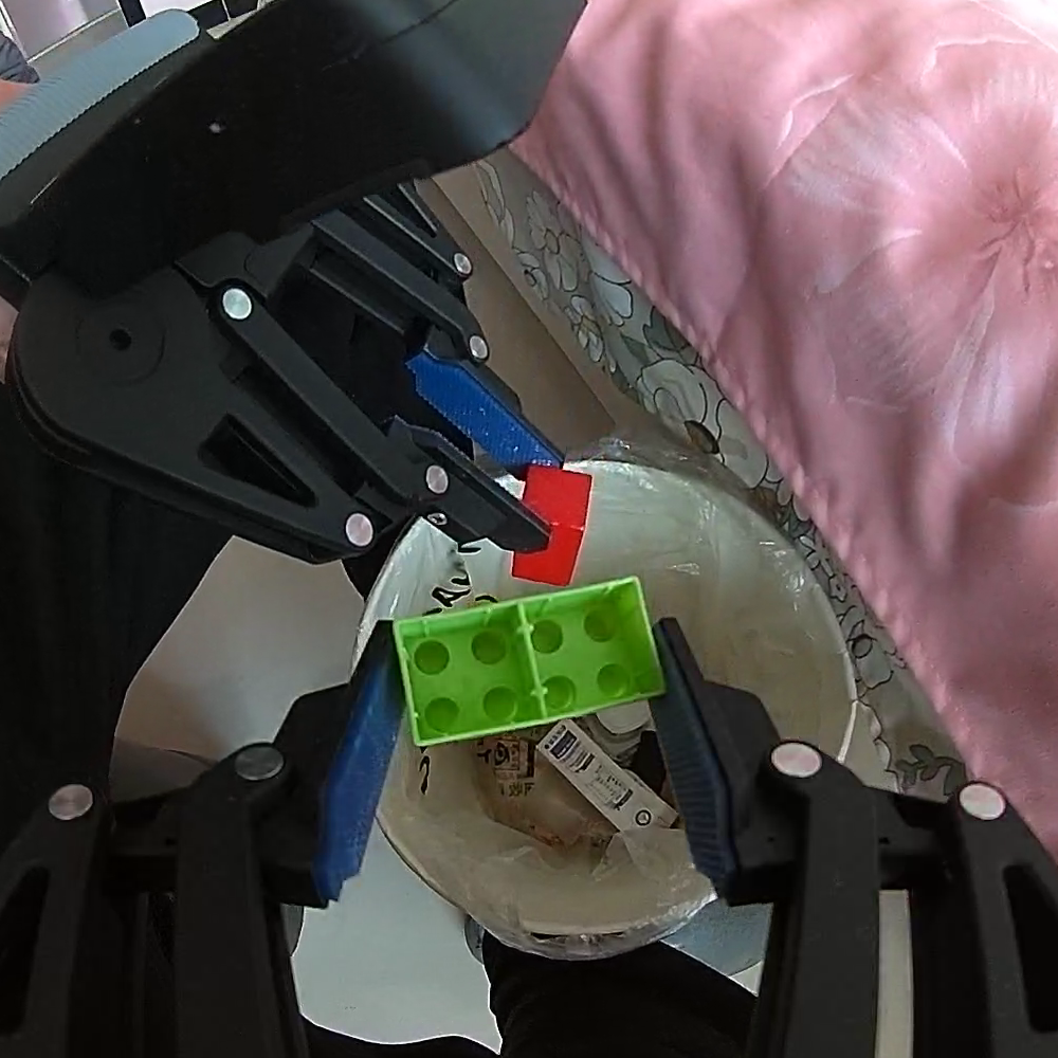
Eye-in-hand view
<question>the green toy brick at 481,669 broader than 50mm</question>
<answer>nope</answer>
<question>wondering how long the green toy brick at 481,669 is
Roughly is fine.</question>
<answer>Somewhere around 4cm.</answer>
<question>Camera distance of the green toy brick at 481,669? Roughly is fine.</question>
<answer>Roughly 11cm.</answer>
